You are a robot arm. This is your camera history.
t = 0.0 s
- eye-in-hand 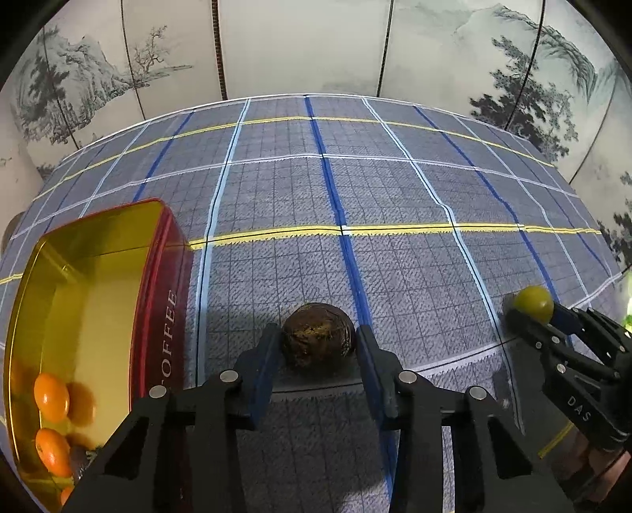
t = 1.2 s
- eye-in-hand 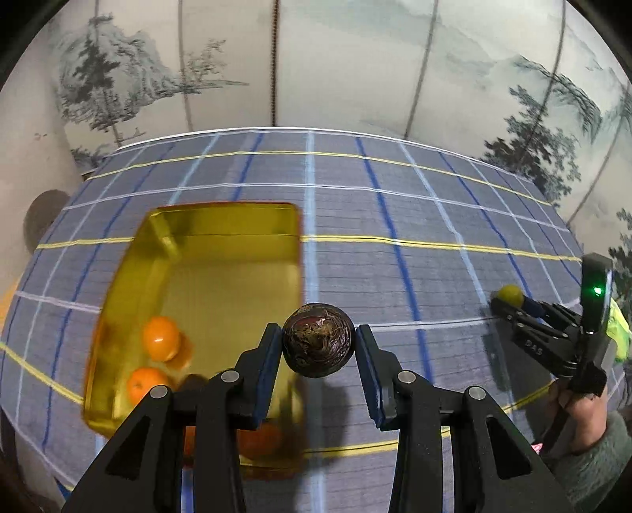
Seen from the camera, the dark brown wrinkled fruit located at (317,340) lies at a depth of 107 millimetres.
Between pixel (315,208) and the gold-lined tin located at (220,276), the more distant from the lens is pixel (315,208).
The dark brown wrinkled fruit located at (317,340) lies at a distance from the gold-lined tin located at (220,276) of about 164 millimetres.
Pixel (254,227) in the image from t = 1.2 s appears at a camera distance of 260 millimetres.
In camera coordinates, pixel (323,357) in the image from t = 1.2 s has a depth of 107 millimetres.
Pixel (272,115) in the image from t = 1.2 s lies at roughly 736 millimetres from the camera.
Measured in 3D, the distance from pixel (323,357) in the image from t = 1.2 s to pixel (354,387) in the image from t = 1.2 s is 98 millimetres.
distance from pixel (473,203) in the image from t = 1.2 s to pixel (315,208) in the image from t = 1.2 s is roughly 296 millimetres
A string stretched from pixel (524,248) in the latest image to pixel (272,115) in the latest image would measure 844 millimetres.
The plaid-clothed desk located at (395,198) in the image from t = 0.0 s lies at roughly 206 millimetres from the camera.
